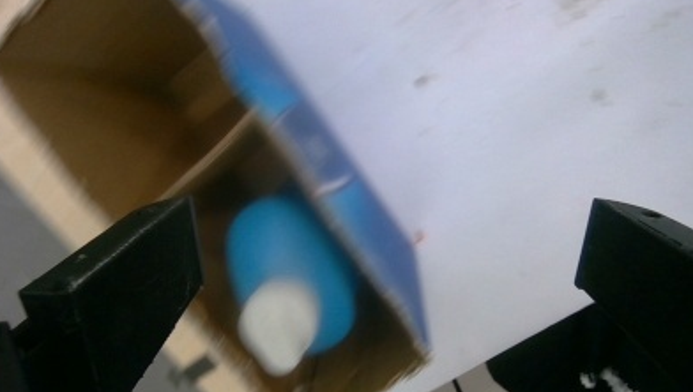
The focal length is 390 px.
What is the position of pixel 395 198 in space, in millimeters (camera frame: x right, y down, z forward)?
(43, 2, 343)

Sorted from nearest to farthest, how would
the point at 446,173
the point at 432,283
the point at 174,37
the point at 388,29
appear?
the point at 174,37, the point at 388,29, the point at 446,173, the point at 432,283

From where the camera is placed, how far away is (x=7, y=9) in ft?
1.080

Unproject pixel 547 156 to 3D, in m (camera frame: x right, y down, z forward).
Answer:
(0.171, -0.034, 0.323)

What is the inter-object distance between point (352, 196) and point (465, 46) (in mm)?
164

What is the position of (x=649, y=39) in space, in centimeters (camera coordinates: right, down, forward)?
(23.8, -12.3, 29.7)

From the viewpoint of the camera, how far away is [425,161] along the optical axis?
0.333 meters

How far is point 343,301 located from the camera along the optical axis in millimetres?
191

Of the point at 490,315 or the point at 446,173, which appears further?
the point at 490,315

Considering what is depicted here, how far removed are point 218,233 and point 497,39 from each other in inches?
10.34

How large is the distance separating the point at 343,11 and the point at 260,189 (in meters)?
0.167

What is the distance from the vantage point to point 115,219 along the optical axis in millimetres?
196

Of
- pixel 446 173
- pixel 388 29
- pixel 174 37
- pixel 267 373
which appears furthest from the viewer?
pixel 446 173

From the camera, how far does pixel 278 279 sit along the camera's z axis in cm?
17.1

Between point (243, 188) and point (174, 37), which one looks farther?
point (243, 188)

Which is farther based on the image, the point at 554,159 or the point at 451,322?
the point at 451,322

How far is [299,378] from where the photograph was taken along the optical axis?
0.243m

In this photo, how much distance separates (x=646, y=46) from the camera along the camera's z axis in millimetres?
298

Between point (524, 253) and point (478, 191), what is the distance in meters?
0.072

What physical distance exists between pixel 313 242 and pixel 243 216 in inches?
1.59

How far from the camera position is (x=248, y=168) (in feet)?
1.130

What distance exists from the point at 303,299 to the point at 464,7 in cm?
26.4

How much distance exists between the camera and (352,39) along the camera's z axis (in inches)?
12.46
